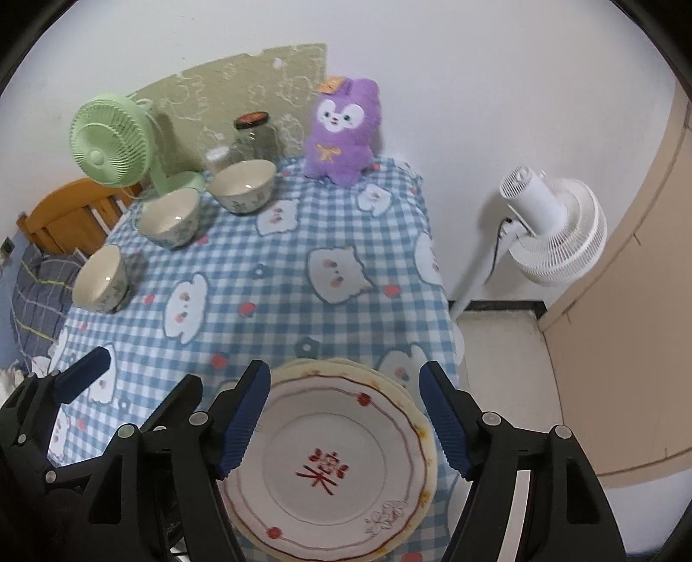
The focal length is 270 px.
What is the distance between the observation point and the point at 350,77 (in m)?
0.397

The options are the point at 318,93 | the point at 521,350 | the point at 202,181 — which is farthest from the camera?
the point at 521,350

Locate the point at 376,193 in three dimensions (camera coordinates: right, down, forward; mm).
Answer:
(59, -189, 460)

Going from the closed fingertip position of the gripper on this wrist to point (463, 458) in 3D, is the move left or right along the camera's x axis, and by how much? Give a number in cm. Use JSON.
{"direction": "right", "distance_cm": 3.6}

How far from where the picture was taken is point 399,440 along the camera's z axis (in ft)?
0.681

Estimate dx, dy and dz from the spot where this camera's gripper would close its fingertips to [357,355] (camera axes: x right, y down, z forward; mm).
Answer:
(15, 30, 171)

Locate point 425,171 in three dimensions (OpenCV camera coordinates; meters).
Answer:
(0.202, -0.309, 0.586)

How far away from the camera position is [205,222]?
444 millimetres

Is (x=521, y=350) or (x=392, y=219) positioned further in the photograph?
(x=521, y=350)

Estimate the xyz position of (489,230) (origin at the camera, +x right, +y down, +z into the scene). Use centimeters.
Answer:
(46.2, -20.9, 73.5)

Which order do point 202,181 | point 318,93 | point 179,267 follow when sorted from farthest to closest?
point 202,181 → point 318,93 → point 179,267

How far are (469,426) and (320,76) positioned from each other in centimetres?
58.7

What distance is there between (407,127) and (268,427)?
0.602 meters

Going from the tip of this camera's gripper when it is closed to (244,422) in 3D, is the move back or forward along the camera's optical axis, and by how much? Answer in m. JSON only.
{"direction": "back", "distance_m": 0.046}

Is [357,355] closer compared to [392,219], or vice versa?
[357,355]

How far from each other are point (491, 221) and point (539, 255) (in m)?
0.269

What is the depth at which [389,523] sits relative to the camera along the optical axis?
0.161m

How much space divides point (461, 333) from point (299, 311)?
0.924m

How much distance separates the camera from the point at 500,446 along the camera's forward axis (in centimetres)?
6.0

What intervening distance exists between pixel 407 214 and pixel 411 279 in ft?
0.426

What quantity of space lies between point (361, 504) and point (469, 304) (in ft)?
3.563

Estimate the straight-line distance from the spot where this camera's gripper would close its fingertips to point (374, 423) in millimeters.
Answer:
126

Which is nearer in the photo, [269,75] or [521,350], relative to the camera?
[269,75]

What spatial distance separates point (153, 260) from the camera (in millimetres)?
397

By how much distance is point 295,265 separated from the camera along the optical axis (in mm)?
378

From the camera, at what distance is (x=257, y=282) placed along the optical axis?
363 mm

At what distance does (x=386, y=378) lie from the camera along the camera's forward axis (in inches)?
9.78
